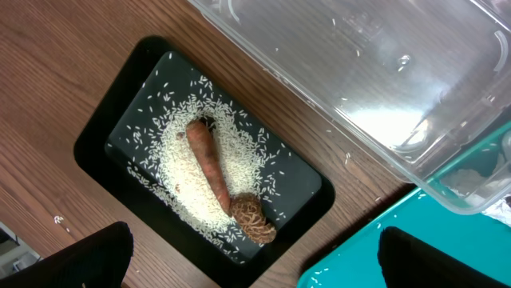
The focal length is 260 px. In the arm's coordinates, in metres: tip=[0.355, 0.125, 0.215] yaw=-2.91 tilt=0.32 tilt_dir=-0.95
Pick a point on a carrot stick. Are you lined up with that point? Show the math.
Carrot stick: at (201, 141)
Where the gripper would land: (278, 144)
Offset right in the picture ~ -0.088 m
Offset up in the picture ~ 0.004 m
Picture right, in the arm's axes = (cos(yaw), sin(yaw)) = (cos(-2.91), sin(-2.91)) = (-0.973, -0.230)
Picture up, in the arm's axes = (-sin(yaw), cos(yaw)) = (0.230, -0.973)
Move = offset right * picture right + offset up * picture up = -0.088 * (-0.973, -0.230) + 0.004 * (0.230, -0.973) = (0.087, 0.016) m
Goal = tip + move = (0.355, 0.125) + (0.087, 0.016) = (0.442, 0.141) m
Distance to move = sqrt(0.087**2 + 0.016**2) = 0.088 m
Lined up (within 0.02 m)? 0.088 >= 0.02, so no
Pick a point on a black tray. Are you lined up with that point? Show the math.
Black tray: at (104, 150)
Where the gripper would land: (278, 144)
Offset right in the picture ~ -0.233 m
Offset up in the picture ~ -0.017 m
Picture right, in the arm's axes = (cos(yaw), sin(yaw)) = (cos(-2.91), sin(-2.91)) = (-0.973, -0.230)
Picture up, in the arm's axes = (-sin(yaw), cos(yaw)) = (0.230, -0.973)
Move = offset right * picture right + offset up * picture up = -0.233 * (-0.973, -0.230) + (-0.017) * (0.230, -0.973) = (0.223, 0.070) m
Goal = tip + move = (0.355, 0.125) + (0.223, 0.070) = (0.578, 0.195) m
Distance to move = sqrt(0.223**2 + 0.070**2) = 0.234 m
Lined up (within 0.02 m)? 0.234 >= 0.02, so no
